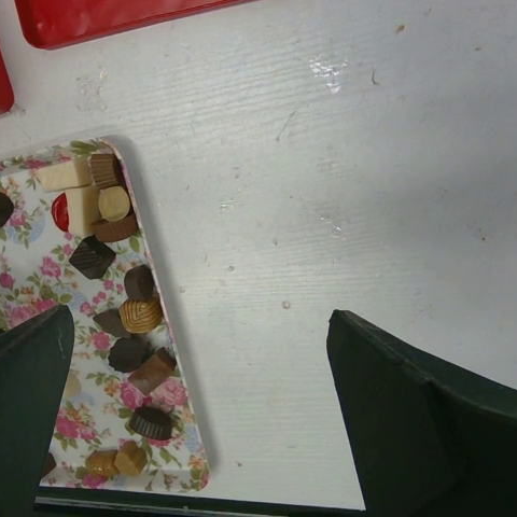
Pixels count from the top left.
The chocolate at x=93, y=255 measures 3 centimetres across.
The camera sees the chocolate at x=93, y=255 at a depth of 35 centimetres.
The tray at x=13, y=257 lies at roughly 39 centimetres from the camera.
